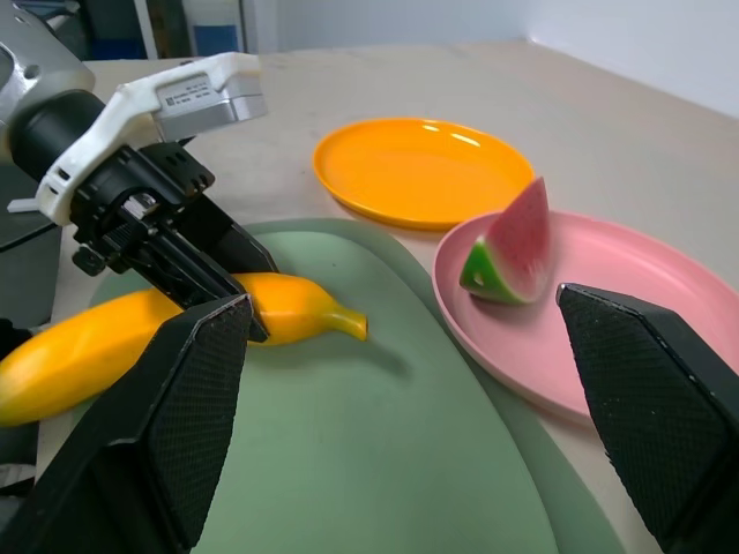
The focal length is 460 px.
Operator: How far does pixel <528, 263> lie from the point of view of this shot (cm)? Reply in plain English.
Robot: 27.1 cm from the camera.
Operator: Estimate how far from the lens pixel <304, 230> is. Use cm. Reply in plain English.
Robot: 33.9 cm.
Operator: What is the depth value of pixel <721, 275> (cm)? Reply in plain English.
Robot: It's 31.8 cm away.
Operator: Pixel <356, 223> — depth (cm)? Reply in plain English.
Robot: That's 34.9 cm.
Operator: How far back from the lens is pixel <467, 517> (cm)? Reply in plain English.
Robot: Maybe 18.6 cm.
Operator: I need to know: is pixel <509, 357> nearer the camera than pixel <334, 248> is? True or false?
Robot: True.
